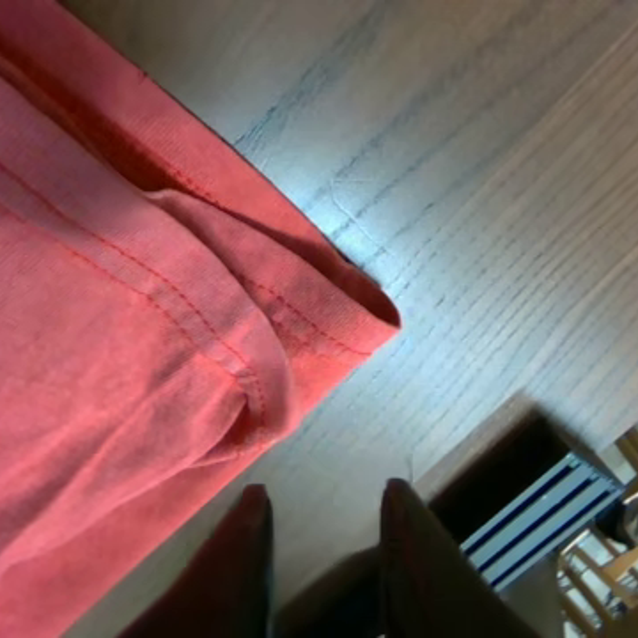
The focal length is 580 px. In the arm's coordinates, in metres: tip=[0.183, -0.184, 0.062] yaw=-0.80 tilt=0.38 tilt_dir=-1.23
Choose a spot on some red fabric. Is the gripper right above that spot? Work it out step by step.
Red fabric: at (66, 316)
Where the gripper would land: (238, 327)
Offset right in the picture ≈ -0.039 m
Offset up in the picture ≈ 0.007 m
Picture right, in the arm's axes = (cos(yaw), sin(yaw)) = (cos(-0.80), sin(-0.80)) = (0.697, -0.717)
Picture up, in the arm's axes = (-sin(yaw), cos(yaw)) = (0.717, 0.697)
Move = offset right × picture right + offset up × picture up = -0.039 × (0.697, -0.717) + 0.007 × (0.717, 0.697) = (-0.022, 0.033) m
New position = tip + move = (0.183, -0.184) + (-0.022, 0.033) = (0.161, -0.151) m
Length of the move = √((-0.022)² + 0.033²) = 0.040 m
Lined up (within 0.02 m)? 0.040 ≥ 0.02, so no
